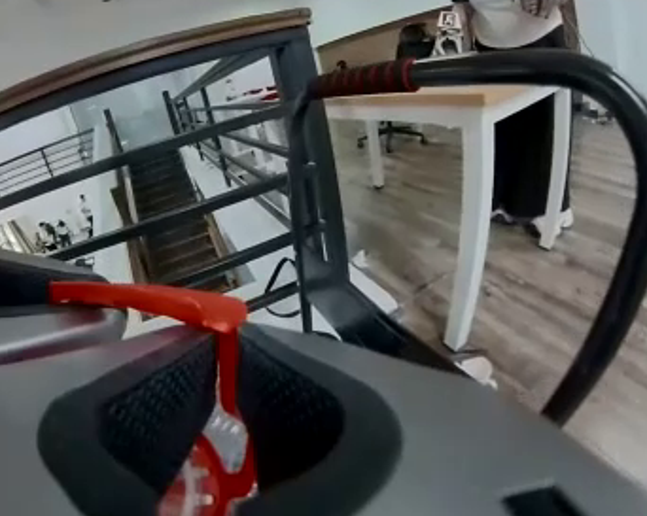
what depth is the spot at <78, 95> at
No need to be exact. Answer in a sentence. The spot at <78, 95> is at a depth of 0.4 m.
Say whether the spot at <36, 312> is located less than 0.2 m from the camera that shot this. yes
How far do you reckon the spot at <125, 203> is from the spot at <273, 280>? No need to be exact. Answer in a sentence. Measured point to point, the spot at <125, 203> and the spot at <273, 280> are 4.7 m apart.
How far into the scene is the spot at <371, 233>, counting from the camera? No need to be exact. Answer in a sentence. The spot at <371, 233> sits 1.6 m from the camera.
So how far away from us is the spot at <273, 280> in this picture? No need to be exact. Answer in a sentence. From the viewpoint of this photo, the spot at <273, 280> is 1.2 m away.
Where along the depth axis is the spot at <449, 150>, counting from the camera? No need to be exact. Answer in a sentence. The scene depth at the spot at <449, 150> is 2.5 m.
